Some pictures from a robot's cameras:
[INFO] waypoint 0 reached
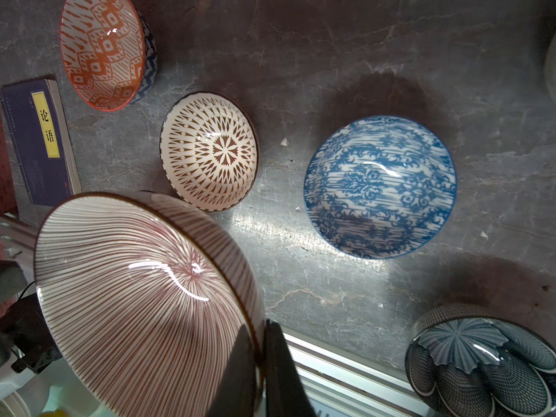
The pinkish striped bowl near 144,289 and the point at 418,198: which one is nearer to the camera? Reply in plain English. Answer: In this photo, of the pinkish striped bowl near 144,289 and the point at 418,198, the one closer to the camera is the pinkish striped bowl near 144,289.
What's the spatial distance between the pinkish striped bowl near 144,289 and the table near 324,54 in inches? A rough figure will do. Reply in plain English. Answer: Straight-line distance, the pinkish striped bowl near 144,289 to the table near 324,54: 10 inches.
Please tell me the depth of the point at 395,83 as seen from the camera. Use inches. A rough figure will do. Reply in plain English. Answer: The point at 395,83 appears at a camera distance of 9 inches.
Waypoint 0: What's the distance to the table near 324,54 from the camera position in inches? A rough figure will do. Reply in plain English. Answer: The estimated depth of the table near 324,54 from the camera is 9 inches.
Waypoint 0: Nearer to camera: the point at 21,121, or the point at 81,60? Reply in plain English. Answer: Of the point at 81,60 and the point at 21,121, the one nearer the lens is the point at 81,60.
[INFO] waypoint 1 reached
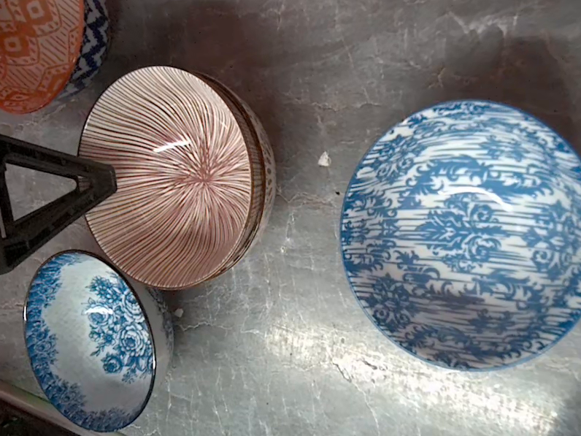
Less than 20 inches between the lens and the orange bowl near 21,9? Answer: Yes.
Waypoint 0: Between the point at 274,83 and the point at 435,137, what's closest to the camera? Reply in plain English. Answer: Of the point at 435,137 and the point at 274,83, the one nearer the lens is the point at 435,137.
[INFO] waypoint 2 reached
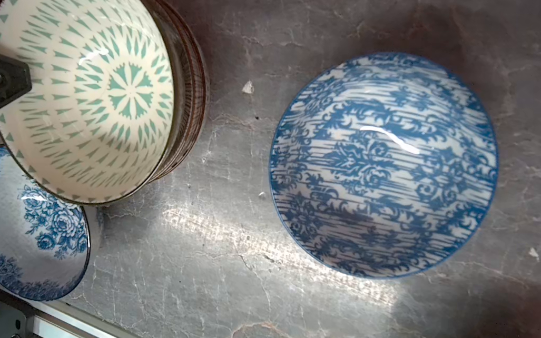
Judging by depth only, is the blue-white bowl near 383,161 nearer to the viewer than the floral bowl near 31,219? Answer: Yes.
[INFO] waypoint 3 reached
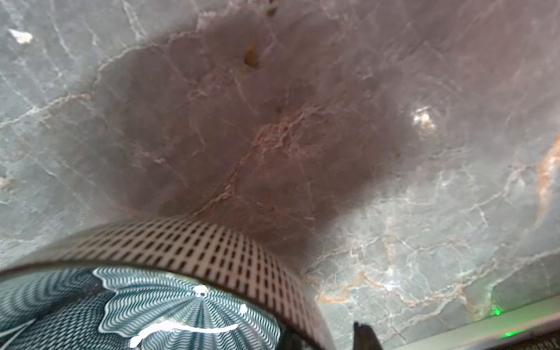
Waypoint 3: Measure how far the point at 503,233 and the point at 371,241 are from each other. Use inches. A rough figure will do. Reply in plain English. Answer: In the real scene, the point at 503,233 and the point at 371,241 are separated by 2 inches, point to point.
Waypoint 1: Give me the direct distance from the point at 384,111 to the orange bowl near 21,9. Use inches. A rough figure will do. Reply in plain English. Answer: Measured in 3D, the distance from the point at 384,111 to the orange bowl near 21,9 is 11 inches.
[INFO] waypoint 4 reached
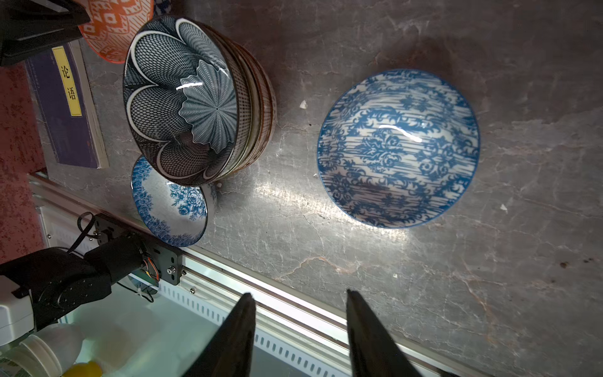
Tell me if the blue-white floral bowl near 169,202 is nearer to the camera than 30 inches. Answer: Yes.
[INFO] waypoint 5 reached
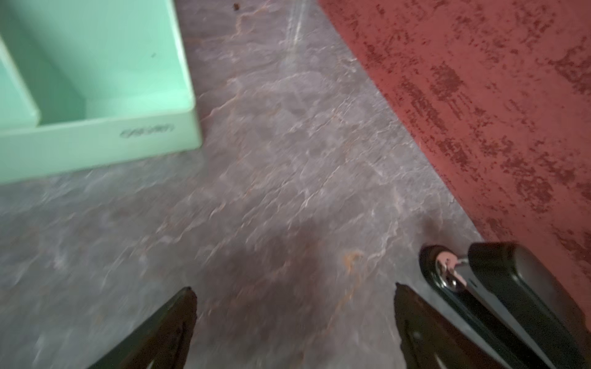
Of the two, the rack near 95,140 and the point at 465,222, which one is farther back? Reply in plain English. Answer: For the rack near 95,140 versus the point at 465,222, the deeper object is the point at 465,222.
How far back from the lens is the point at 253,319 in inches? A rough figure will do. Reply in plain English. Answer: The point at 253,319 is at a depth of 5 inches.
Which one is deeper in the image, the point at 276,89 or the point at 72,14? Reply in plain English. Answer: As for the point at 72,14 and the point at 276,89, the farther away is the point at 276,89.
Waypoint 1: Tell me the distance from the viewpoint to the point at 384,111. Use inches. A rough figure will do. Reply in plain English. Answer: The photo places the point at 384,111 at a depth of 11 inches.
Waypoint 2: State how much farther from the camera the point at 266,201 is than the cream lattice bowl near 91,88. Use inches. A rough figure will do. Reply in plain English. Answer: The camera's distance to the point at 266,201 is greater than its distance to the cream lattice bowl near 91,88 by 2 inches.
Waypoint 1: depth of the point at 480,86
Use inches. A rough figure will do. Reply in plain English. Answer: The estimated depth of the point at 480,86 from the camera is 11 inches.
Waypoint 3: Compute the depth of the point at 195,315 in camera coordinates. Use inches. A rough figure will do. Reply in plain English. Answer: Relative to the camera, the point at 195,315 sits at a depth of 5 inches.
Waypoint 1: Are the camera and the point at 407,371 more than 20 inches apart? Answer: No.
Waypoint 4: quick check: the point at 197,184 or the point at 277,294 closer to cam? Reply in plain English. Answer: The nearer to the camera, of the point at 197,184 and the point at 277,294, is the point at 197,184.
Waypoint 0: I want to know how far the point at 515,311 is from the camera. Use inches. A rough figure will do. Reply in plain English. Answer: The camera is separated from the point at 515,311 by 11 inches.
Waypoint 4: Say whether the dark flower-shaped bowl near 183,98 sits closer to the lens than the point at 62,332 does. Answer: Yes.
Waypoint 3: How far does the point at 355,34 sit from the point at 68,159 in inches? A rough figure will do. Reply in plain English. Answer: Measured point to point, the point at 68,159 and the point at 355,34 are 4 inches apart.
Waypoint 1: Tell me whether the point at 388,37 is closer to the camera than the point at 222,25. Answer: Yes.
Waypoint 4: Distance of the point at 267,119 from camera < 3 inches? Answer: No.
